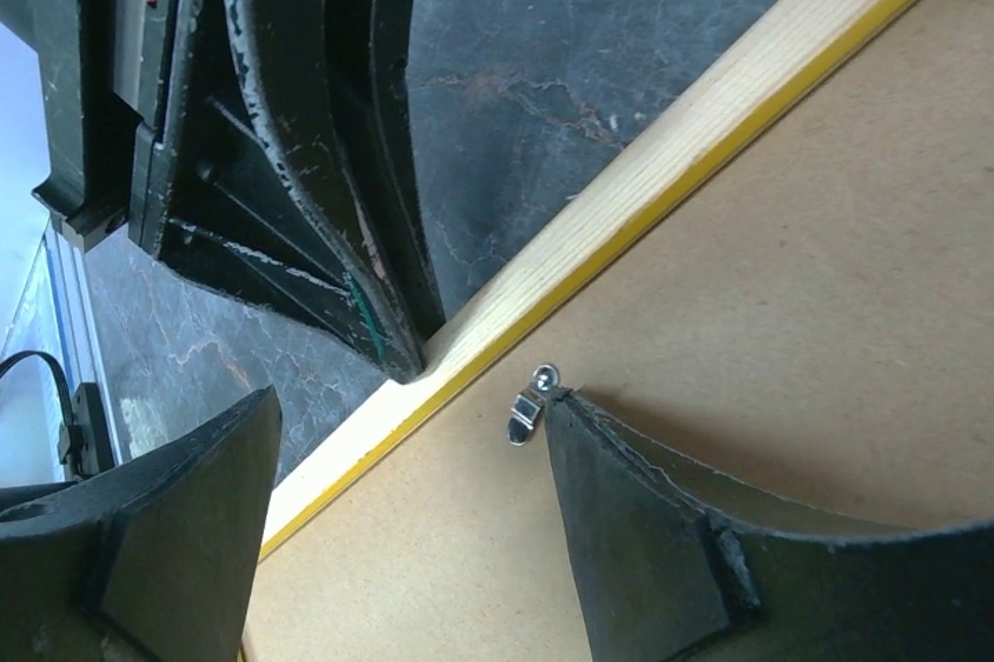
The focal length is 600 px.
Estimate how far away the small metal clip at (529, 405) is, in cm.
16.9
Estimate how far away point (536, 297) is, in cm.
15.2
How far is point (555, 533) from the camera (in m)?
0.154
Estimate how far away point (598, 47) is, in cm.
16.5
